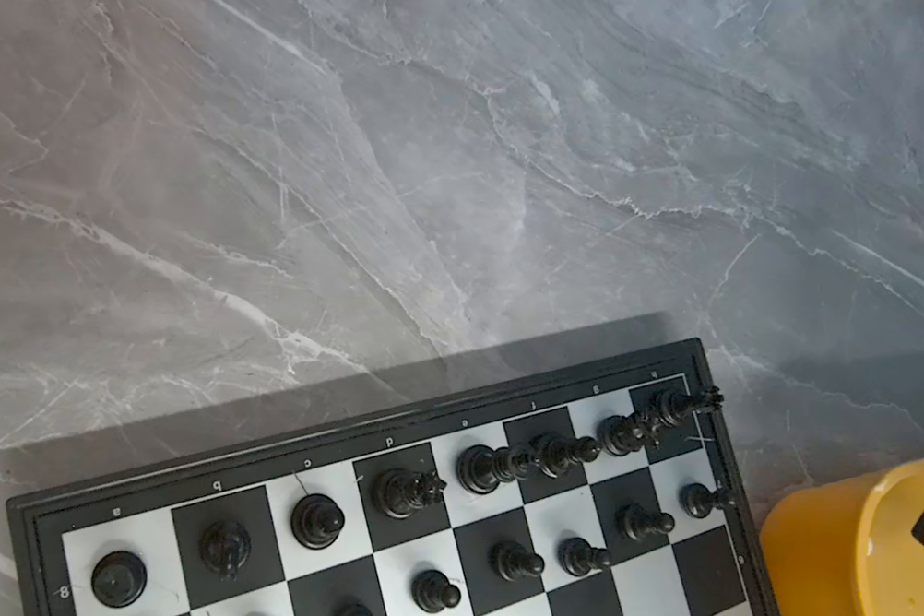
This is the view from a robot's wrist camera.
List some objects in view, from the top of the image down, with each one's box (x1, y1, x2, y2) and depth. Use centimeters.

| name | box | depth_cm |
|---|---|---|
| black chess piece | [597, 411, 659, 456] | 27.8 |
| black chess piece | [531, 433, 601, 479] | 26.3 |
| black chess piece | [456, 444, 537, 494] | 25.0 |
| black chess piece | [372, 469, 446, 519] | 23.4 |
| black chess piece | [679, 482, 730, 519] | 29.0 |
| black chess piece | [290, 493, 346, 550] | 22.2 |
| black chess piece | [616, 503, 675, 541] | 27.9 |
| black chess piece | [199, 520, 252, 580] | 20.2 |
| black chess piece | [557, 536, 611, 577] | 26.3 |
| black chess piece | [490, 540, 545, 581] | 25.2 |
| black chess piece | [91, 550, 148, 609] | 20.3 |
| black chess piece | [412, 569, 462, 613] | 23.7 |

